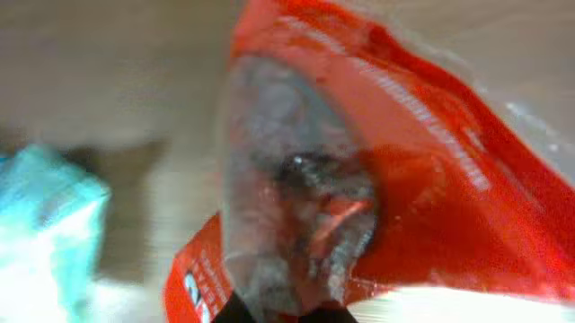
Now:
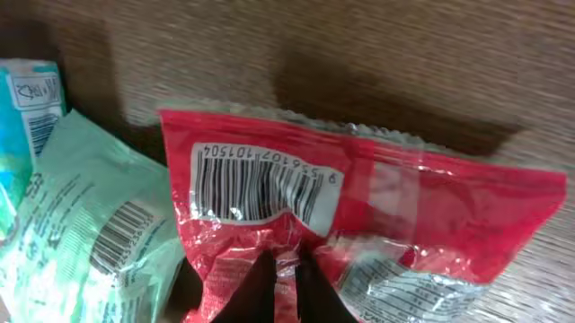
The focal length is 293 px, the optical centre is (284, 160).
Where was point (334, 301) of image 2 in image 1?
on the gripper
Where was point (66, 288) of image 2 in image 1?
out of view
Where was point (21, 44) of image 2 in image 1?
out of view
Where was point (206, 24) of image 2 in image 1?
out of view
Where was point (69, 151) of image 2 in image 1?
out of view
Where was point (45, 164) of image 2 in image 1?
out of view
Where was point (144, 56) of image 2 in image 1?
out of view
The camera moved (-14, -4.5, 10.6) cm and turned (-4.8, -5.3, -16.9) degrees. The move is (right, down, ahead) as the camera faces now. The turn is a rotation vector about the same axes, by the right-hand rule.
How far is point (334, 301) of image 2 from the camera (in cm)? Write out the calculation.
Match in image 1: it moves with the camera, so can't triangulate
Depth: about 6.3 cm
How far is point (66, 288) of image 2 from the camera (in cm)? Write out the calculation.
Match in image 1: out of view, so can't triangulate
Depth: about 10.7 cm
